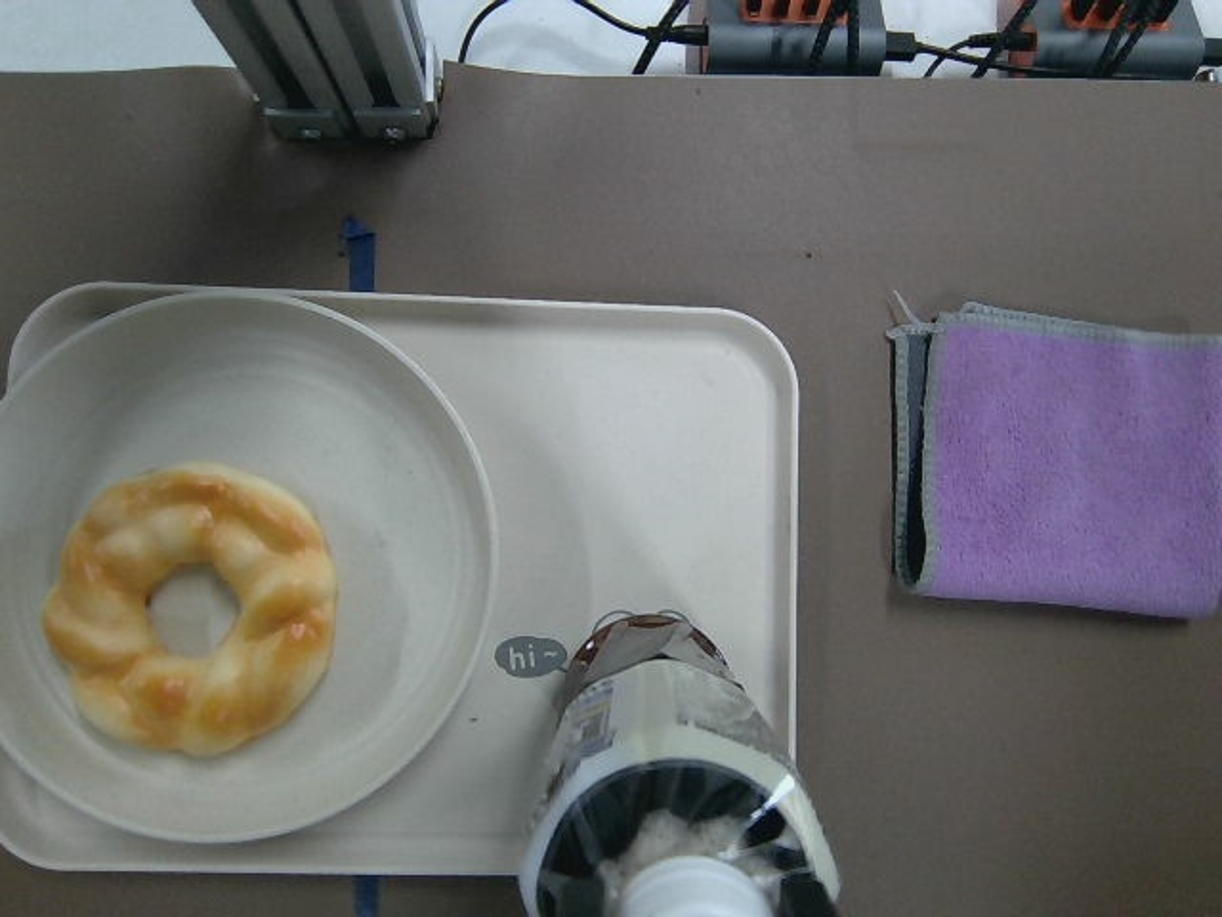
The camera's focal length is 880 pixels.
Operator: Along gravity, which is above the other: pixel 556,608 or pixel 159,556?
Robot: Pixel 159,556 is higher.
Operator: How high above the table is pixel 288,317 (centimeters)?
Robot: It's 2.5 cm up.
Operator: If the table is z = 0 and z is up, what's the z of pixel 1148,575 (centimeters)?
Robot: It's 1.9 cm up.
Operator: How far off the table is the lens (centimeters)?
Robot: The camera is at 36.0 cm.
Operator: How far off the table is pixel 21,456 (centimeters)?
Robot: Its height is 2.1 cm.
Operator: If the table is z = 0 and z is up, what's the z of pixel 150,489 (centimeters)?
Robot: Its height is 3.2 cm.
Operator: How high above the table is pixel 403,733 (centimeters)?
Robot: It's 2.0 cm up.
